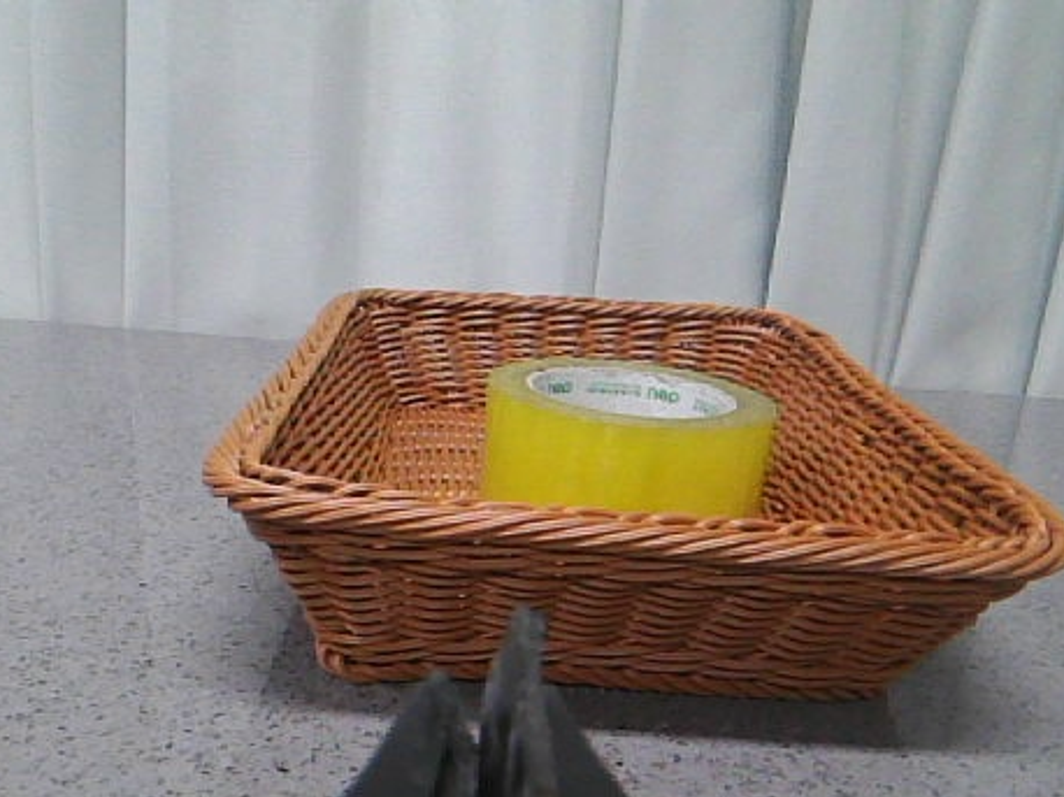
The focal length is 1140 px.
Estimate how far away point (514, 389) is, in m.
0.424
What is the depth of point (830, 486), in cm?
44.8
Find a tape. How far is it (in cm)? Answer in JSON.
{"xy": [623, 435], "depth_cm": 39.1}
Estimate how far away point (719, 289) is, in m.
0.767
